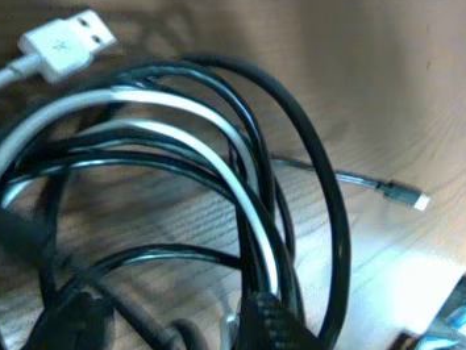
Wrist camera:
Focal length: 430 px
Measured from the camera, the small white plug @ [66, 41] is 12 centimetres away.
